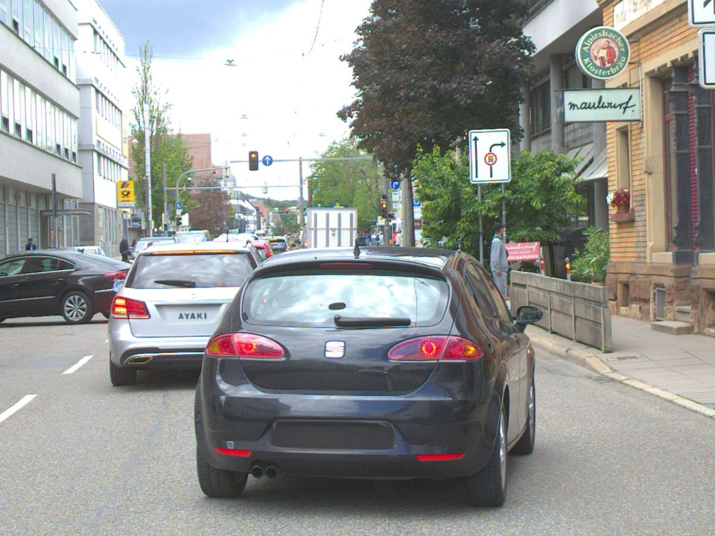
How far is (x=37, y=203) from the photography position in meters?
75.6

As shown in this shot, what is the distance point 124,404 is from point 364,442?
26.0ft

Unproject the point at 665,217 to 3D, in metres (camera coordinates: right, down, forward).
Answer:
(4.57, -0.76, 27.39)

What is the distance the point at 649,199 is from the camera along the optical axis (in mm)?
28519

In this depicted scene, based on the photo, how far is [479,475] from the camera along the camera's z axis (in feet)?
31.1

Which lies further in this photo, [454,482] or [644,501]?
[644,501]

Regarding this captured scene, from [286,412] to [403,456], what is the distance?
642mm

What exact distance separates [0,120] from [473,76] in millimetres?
20790

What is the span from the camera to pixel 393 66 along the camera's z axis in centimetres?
4832

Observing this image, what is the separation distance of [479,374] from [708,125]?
16701 mm

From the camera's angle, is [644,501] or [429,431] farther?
[644,501]

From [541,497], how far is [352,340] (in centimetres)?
205

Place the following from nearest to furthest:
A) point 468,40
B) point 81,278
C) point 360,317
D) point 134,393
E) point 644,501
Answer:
point 360,317, point 644,501, point 134,393, point 81,278, point 468,40

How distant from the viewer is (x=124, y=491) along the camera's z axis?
36.0ft

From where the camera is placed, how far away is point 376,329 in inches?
376

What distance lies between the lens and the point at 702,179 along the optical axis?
84.0ft

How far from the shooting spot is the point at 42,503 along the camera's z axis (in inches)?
417

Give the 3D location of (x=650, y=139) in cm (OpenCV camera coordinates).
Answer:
(451, -196, 2831)

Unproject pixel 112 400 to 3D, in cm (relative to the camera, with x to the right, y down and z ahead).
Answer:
(-238, 127, 1767)

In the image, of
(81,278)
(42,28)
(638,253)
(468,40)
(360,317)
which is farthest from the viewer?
(42,28)

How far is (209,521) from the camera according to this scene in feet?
32.2

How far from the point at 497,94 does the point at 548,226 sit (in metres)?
5.83

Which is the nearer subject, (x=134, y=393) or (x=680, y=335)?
(x=134, y=393)
